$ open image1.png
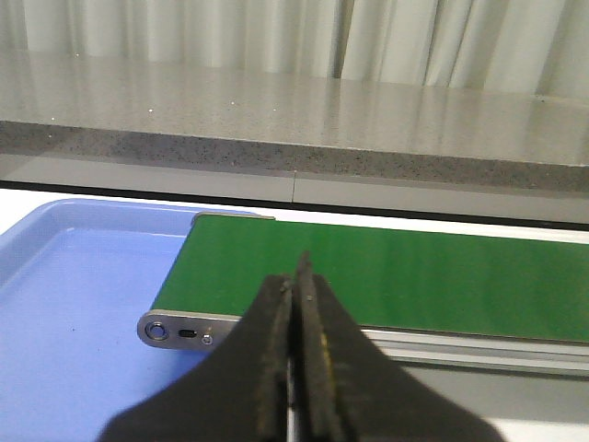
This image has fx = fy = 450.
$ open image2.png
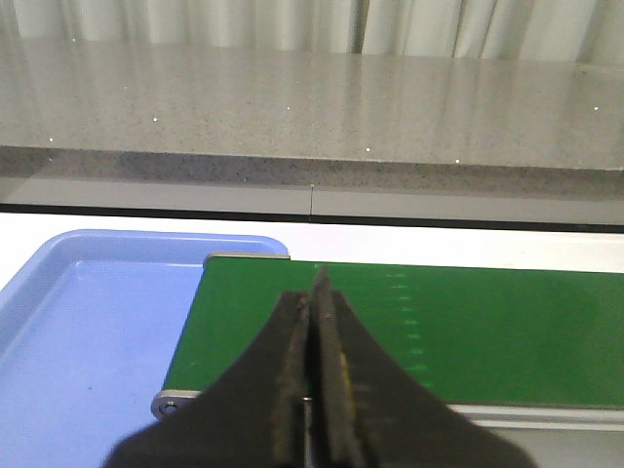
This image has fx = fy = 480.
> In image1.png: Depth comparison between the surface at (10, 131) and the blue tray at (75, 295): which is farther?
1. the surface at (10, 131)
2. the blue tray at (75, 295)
1
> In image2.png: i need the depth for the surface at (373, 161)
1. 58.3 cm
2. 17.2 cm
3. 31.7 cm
1
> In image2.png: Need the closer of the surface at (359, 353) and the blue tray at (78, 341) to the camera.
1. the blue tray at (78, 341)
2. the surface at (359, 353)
2
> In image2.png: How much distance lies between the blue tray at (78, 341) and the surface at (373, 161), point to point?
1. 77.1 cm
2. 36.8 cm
2
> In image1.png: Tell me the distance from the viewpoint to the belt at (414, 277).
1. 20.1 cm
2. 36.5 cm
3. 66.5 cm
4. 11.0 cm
2
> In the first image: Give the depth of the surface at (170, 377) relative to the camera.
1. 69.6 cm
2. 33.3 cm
2
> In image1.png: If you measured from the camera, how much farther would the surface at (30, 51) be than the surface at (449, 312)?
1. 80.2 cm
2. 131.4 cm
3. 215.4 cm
1
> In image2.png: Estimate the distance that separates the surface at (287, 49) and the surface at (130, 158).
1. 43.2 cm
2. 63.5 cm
2
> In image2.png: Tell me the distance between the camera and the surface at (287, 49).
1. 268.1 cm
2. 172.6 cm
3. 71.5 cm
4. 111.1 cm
4
